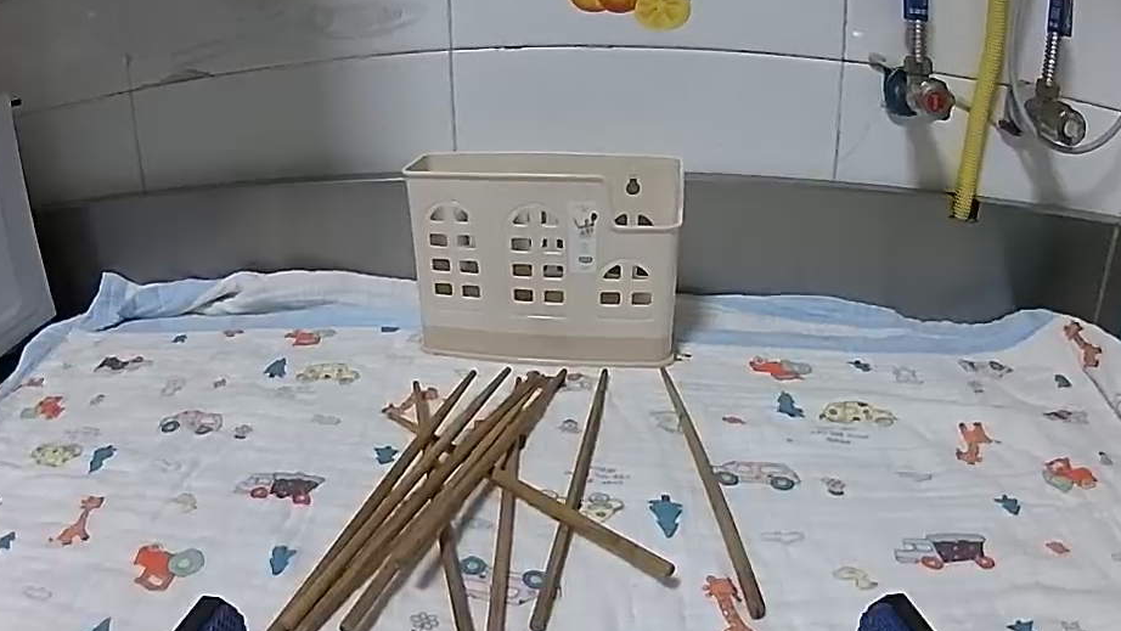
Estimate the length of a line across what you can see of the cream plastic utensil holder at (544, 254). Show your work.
Physical span ≈ 18.9 cm
Edge pixels: (416, 256), (676, 261)
Span in the image = √((676 − 416)² + (261 − 256)²) = 260 px
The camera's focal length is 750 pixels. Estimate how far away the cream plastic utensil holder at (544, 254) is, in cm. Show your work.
Depth = focal length × physical span / span in the image = 750 × 18.9 / 260 = 54.5 cm
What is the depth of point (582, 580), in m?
0.36
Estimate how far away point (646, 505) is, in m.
0.41
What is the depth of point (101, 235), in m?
0.67
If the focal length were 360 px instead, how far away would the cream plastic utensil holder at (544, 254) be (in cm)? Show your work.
Depth = focal length × physical span / span in the image = 360 × 18.9 / 260 = 26.2 cm
